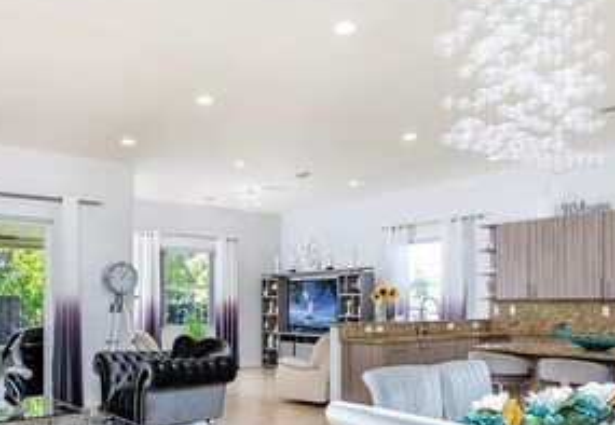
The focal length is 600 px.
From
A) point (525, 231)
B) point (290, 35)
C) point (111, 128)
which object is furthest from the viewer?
point (525, 231)

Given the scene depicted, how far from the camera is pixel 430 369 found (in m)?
3.02

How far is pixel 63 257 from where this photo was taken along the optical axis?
6297mm

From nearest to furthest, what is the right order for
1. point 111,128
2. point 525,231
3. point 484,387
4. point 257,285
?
point 484,387, point 111,128, point 525,231, point 257,285

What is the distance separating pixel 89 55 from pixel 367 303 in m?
6.14

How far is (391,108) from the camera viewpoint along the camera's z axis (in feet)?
18.0

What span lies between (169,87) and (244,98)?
63 centimetres

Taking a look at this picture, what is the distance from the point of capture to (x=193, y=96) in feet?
16.0

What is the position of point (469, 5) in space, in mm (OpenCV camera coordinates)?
(854, -1101, 3699)

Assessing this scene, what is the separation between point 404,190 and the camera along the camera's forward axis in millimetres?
9276

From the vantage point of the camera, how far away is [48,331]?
20.4 ft

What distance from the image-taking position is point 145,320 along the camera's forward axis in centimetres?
891

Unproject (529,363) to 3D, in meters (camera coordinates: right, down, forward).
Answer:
(2.07, 1.47, 5.88)

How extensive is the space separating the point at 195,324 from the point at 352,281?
2.75 meters

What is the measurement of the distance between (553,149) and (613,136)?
1.98m

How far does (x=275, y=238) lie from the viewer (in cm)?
1105

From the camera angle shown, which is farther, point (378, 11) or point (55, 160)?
point (55, 160)

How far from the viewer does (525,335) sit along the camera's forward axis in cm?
733

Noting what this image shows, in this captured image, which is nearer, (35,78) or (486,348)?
(35,78)

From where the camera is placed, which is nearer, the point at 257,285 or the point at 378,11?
the point at 378,11

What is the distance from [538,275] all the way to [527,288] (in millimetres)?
192

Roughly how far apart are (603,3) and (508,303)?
4.45 metres

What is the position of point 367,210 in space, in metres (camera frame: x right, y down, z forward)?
(0.89, 0.03, 9.80)
